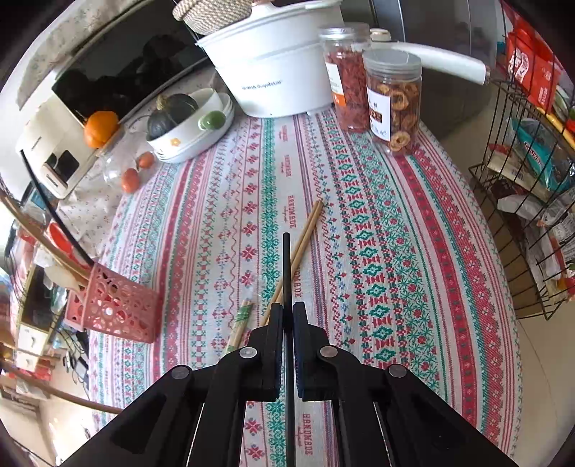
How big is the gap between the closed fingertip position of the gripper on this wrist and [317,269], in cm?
7.3

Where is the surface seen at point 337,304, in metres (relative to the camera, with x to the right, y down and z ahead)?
(0.040, 0.043, 0.176)

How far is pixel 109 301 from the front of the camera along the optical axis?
0.553 ft

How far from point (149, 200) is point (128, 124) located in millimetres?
287

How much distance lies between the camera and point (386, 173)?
0.213m

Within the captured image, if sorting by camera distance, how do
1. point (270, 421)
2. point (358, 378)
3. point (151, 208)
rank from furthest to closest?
1. point (151, 208)
2. point (270, 421)
3. point (358, 378)

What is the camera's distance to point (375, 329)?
157 mm

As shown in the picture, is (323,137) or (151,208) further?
(151,208)

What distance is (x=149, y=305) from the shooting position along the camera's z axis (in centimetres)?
22.4

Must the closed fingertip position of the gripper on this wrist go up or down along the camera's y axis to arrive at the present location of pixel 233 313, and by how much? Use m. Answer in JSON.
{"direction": "down", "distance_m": 0.021}

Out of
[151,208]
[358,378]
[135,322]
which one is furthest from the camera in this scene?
[151,208]

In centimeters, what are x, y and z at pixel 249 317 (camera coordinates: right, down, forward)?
(-3.6, 5.9, 19.4)

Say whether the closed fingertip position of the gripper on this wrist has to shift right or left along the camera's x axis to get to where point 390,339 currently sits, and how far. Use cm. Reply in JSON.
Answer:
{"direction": "right", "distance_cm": 7.7}

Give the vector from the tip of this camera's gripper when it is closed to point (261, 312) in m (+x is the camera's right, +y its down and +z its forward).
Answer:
(-0.026, 0.017, 0.065)

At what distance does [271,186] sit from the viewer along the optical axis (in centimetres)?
25.2

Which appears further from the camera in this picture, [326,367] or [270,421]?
[270,421]

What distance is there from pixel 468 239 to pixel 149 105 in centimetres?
66.7

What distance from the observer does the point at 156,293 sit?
0.238 metres

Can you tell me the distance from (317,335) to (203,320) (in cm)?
15.4

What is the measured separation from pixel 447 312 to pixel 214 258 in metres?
0.234

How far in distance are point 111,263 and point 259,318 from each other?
0.308m

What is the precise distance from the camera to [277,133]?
0.961 feet

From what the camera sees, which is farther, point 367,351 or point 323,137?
point 323,137

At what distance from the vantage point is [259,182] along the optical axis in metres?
0.260

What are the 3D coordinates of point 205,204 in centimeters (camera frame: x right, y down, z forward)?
(-11.1, -6.4, 27.5)

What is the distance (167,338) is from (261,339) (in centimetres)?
18.2

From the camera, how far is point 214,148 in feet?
1.082
